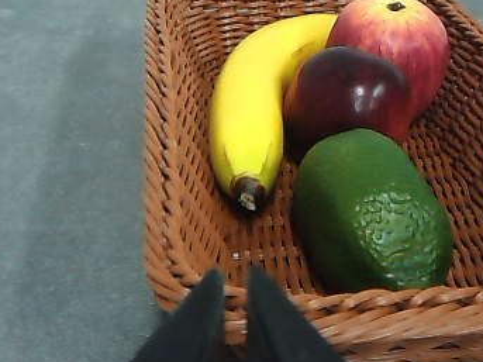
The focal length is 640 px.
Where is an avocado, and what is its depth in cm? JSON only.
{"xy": [372, 213], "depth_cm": 24.0}
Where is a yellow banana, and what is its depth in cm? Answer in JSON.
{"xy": [252, 103], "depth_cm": 31.8}
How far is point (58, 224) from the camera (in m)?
0.316
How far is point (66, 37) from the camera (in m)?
0.502
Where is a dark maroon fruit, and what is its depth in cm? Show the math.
Location: (344, 92)
Opposite edges: (286, 109), (408, 83)
Size in the image = √((408 - 286)² + (109 - 83)²) = 125 px
Physical size ≈ 6.1 cm
Depth = focal length × physical size / size in the image = 640 × 6.1 / 125 = 31.2 cm
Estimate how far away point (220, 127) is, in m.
0.301
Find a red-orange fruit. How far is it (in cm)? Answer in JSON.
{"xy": [396, 37], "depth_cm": 34.5}
